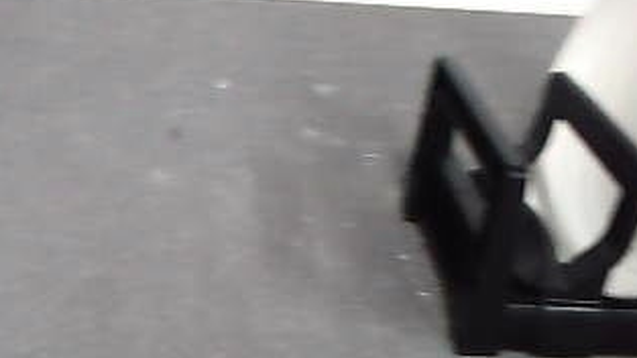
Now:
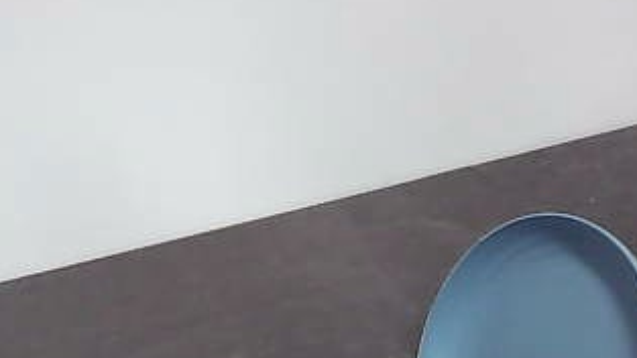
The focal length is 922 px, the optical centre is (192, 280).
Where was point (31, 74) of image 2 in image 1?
out of view
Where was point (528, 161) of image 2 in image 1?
out of view
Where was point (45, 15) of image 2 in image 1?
out of view
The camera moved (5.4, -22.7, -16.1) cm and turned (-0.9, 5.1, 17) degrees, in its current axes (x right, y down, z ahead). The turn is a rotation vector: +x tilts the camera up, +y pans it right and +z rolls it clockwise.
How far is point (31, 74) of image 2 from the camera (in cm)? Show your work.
In image 1: out of view, so can't triangulate
Depth ≈ 81.9 cm
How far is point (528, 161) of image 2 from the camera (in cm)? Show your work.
In image 1: out of view, so can't triangulate
Depth ≈ 93.9 cm
